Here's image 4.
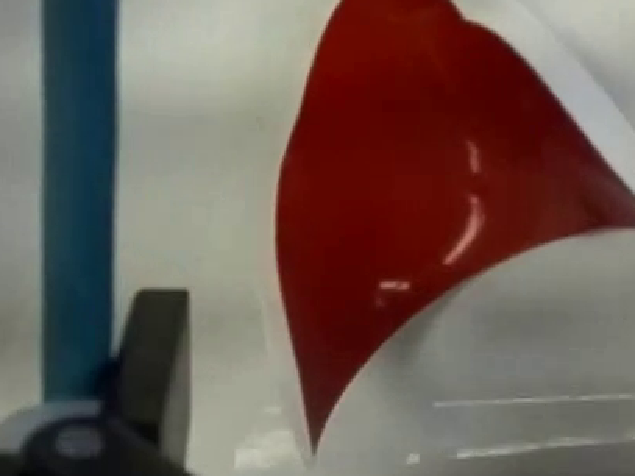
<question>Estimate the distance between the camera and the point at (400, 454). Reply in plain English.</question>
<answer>It's about 29.6 cm away.</answer>
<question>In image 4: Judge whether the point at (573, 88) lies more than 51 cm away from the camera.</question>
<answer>No.</answer>
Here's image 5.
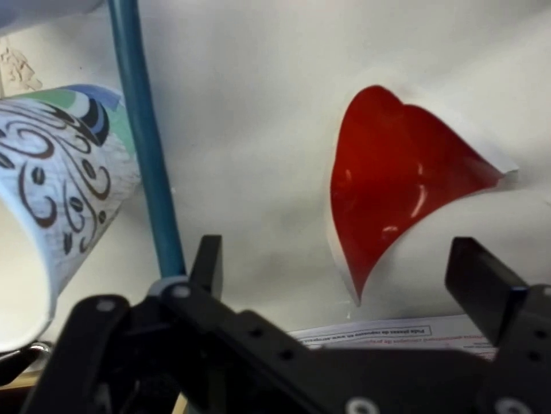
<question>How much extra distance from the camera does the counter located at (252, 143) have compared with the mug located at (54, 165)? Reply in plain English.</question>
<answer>Just about 8.0 cm.</answer>
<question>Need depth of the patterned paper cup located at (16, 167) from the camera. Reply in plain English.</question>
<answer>About 12.5 cm from the camera.</answer>
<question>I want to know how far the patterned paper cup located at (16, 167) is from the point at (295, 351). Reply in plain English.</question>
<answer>10.1 cm or so.</answer>
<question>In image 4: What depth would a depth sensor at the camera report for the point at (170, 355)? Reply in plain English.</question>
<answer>13.6 cm from the camera.</answer>
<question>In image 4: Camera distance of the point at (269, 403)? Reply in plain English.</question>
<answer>Around 29.0 cm.</answer>
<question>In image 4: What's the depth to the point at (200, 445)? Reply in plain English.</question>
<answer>30.0 cm or so.</answer>
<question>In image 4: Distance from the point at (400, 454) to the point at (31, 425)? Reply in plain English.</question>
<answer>Just about 18.9 cm.</answer>
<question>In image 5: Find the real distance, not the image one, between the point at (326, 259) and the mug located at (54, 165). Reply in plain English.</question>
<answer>My estimate is 15.8 cm.</answer>
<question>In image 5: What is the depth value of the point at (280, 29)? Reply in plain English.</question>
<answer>Around 19.2 cm.</answer>
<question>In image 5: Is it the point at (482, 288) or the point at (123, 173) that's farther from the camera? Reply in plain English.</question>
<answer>The point at (123, 173) is farther.</answer>
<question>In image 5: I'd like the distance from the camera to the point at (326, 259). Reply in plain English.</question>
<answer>It's 24.9 cm away.</answer>
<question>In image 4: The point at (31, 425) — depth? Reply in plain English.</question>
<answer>About 11.7 cm from the camera.</answer>
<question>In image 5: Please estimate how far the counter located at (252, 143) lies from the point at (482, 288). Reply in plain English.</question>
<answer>I'd say 12.8 cm.</answer>
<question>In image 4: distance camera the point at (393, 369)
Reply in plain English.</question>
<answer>The camera is 28.1 cm from the point at (393, 369).</answer>
